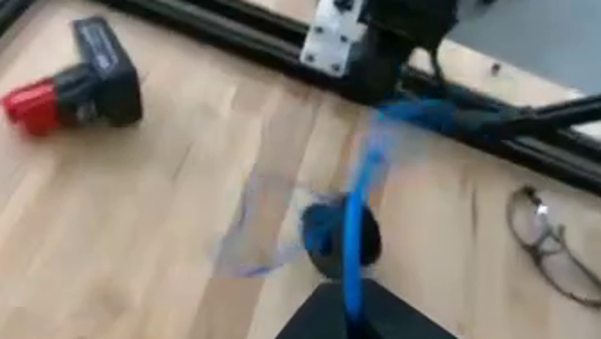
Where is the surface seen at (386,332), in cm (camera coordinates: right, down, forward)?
(1.2, 2.3, 7.9)

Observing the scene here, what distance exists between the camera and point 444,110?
0.647 m

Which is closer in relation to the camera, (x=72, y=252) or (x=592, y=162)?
(x=72, y=252)

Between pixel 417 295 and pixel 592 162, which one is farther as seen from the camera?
pixel 592 162

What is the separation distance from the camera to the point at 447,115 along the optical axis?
0.645m

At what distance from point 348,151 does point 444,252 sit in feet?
0.453

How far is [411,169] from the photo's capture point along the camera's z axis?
0.608 m

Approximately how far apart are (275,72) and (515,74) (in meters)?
0.329

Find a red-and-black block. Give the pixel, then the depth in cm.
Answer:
[78, 95], 48.6 cm

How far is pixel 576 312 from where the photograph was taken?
1.806 feet

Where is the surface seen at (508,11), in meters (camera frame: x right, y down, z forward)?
(0.827, -0.625, 2.364)

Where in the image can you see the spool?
[334, 235]

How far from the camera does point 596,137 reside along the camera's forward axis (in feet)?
2.324

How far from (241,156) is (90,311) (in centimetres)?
20.3

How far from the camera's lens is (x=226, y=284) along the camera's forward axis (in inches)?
18.40

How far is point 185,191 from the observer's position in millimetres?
513

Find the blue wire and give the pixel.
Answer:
[350,307]

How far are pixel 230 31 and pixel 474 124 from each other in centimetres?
28.4

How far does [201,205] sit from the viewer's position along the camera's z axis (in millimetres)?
508

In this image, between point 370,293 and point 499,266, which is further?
point 499,266
